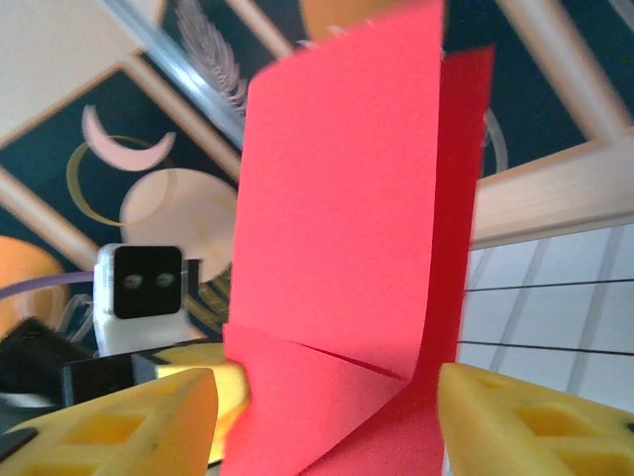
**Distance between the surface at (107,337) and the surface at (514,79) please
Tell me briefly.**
Estimated: 53.8 centimetres.

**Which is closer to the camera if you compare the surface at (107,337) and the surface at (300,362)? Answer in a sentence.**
Pretty sure it's the surface at (300,362).

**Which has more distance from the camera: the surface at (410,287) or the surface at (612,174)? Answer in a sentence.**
The surface at (612,174), it's more distant.

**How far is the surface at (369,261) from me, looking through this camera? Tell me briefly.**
Maybe 12.2 centimetres.

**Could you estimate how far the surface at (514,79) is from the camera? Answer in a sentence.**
That's 50.2 centimetres.

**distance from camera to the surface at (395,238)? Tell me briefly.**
Around 11.6 centimetres.

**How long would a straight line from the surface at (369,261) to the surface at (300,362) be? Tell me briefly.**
approx 4.6 centimetres

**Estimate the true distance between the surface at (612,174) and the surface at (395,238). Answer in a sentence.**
I get 54.7 centimetres.

